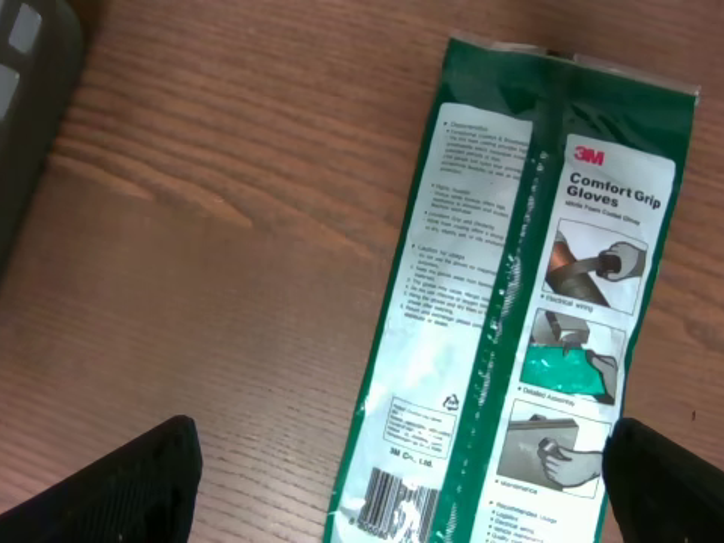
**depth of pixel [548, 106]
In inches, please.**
10.0 inches.

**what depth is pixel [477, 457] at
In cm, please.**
24.0 centimetres.

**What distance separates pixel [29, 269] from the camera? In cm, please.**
29.3 centimetres.

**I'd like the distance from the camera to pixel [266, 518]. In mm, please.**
266 millimetres.

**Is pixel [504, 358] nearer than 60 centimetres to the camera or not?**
Yes.

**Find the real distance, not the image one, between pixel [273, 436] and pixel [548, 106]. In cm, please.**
23.1 centimetres.

